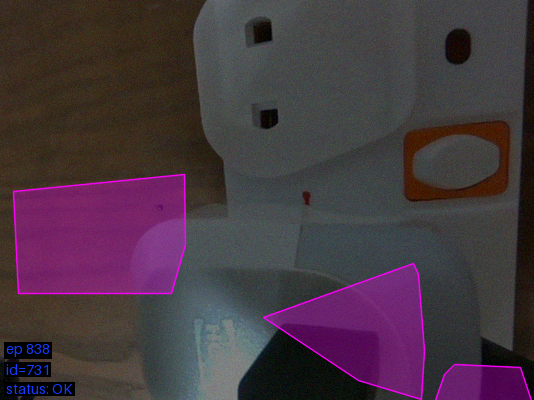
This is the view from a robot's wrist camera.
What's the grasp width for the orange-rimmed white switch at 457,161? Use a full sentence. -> Side to side, the width of the orange-rimmed white switch at 457,161 is about 21 mm.
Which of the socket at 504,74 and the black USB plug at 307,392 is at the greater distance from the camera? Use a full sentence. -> For the socket at 504,74 versus the black USB plug at 307,392, the deeper object is the socket.
